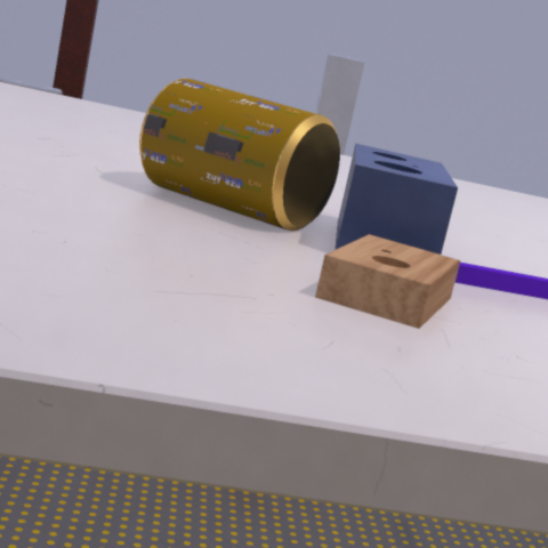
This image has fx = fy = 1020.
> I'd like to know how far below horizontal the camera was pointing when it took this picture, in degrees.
14°
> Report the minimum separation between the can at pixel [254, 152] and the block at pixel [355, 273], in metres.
0.07 m
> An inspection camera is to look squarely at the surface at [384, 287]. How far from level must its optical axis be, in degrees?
0°
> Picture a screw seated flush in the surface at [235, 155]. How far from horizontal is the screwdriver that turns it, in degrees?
6°
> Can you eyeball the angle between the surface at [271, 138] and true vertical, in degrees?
31°
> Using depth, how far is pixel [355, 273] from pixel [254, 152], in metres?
0.15 m
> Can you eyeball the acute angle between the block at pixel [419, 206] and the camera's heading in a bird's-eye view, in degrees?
2°
